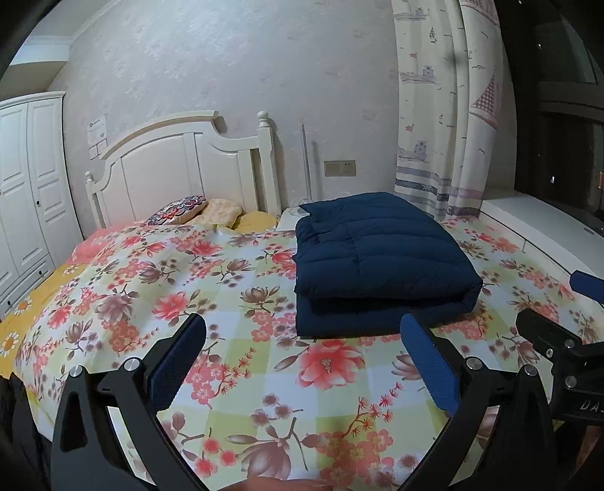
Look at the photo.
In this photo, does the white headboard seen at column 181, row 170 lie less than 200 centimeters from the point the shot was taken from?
yes
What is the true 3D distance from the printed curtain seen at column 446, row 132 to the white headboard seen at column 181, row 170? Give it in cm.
I'd say 136.3 centimeters.
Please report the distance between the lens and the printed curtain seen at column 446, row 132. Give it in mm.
654 millimeters.
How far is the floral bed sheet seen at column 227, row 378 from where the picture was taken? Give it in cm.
The camera is 23.5 centimeters from the floral bed sheet seen at column 227, row 378.
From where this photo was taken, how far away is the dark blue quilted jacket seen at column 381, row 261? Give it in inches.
I'd say 10.2 inches.
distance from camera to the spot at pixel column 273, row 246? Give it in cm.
I'd say 55.1 centimeters.
